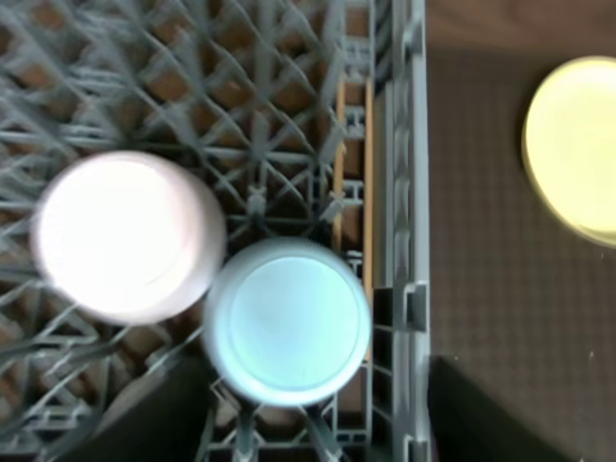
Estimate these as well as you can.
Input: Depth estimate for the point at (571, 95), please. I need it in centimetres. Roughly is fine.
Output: 41 centimetres
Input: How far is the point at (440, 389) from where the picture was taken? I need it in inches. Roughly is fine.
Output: 3 inches
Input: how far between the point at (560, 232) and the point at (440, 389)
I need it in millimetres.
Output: 379 millimetres
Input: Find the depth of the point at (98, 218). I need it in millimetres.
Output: 248 millimetres
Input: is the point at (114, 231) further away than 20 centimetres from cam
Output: Yep
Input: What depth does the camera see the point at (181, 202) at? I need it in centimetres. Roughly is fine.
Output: 26 centimetres
